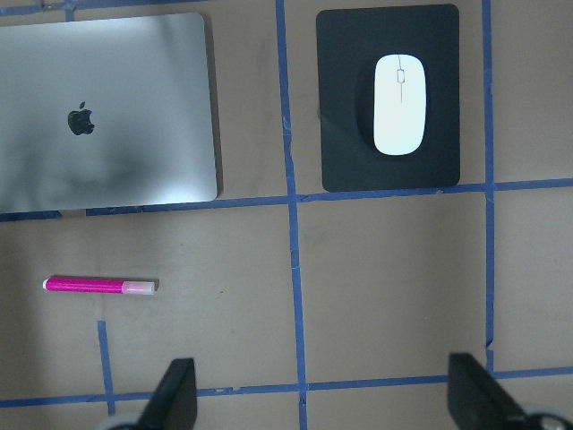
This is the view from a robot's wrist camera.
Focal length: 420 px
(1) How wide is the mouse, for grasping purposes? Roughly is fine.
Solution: 6 centimetres
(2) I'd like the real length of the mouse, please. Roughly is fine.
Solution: 11 centimetres
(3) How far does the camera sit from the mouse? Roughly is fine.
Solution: 47 centimetres
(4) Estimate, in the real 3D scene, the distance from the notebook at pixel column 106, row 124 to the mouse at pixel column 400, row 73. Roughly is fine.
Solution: 34 centimetres
